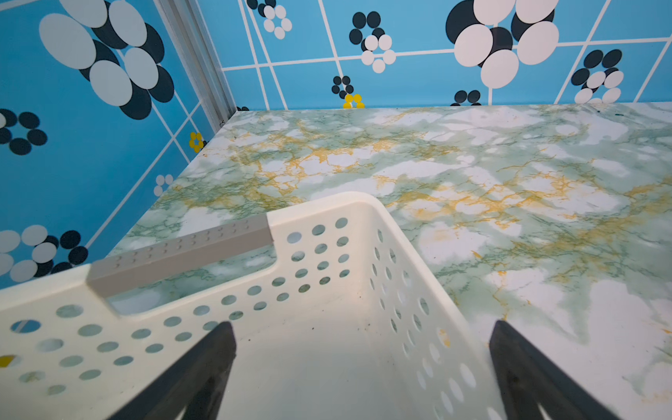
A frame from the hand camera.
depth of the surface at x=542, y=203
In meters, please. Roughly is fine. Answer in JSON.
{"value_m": 0.25}

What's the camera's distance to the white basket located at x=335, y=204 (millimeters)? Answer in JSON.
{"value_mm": 163}

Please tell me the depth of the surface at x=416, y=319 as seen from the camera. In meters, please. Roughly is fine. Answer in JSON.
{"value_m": 0.15}

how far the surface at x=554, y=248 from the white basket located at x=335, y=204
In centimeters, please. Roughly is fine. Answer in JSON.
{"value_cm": 20}

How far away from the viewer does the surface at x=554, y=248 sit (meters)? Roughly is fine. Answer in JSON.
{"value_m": 0.22}

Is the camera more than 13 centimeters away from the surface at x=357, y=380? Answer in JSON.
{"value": true}

